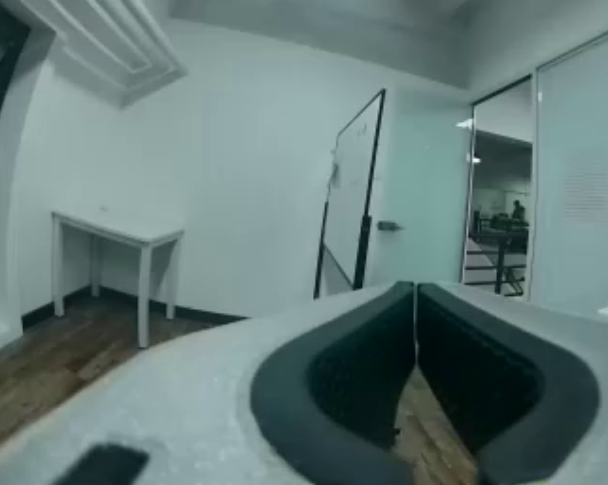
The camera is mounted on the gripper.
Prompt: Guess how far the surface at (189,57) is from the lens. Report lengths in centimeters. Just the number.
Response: 228.7

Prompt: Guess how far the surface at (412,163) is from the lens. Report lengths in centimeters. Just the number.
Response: 241.6

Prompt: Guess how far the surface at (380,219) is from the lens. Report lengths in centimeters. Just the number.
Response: 250.2

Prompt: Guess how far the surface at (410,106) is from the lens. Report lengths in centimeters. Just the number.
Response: 233.1

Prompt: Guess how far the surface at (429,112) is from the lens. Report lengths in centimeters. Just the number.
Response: 233.8

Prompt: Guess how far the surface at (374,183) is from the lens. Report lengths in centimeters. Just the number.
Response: 245.4

